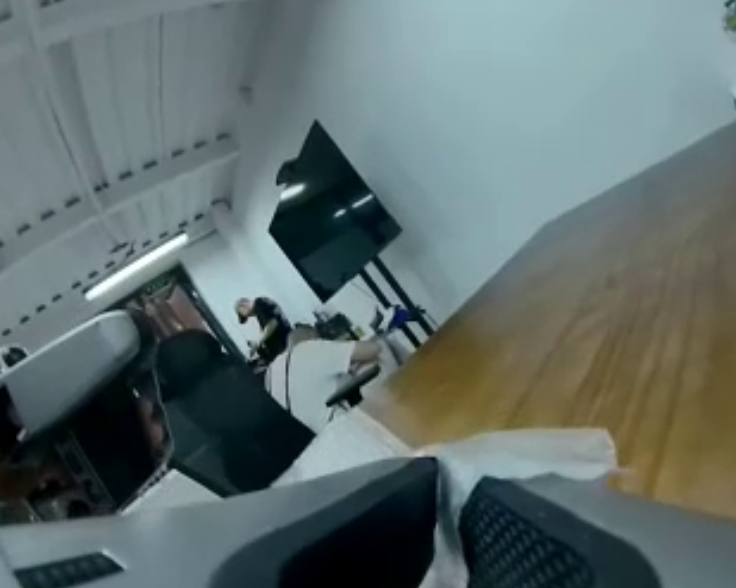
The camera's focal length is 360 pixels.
1. Is pixel <427, 432> nearer to the camera than pixel <194, 365>, or the other way round? Tell me briefly.
Pixel <427, 432> is nearer.
2. What's the camera's distance to pixel <298, 443>? Tell me briefly.
It's about 117.2 cm away.
3. Find the distance between pixel <441, 5> and the camera. Tell me briefly.
Estimated at 117.8 cm.
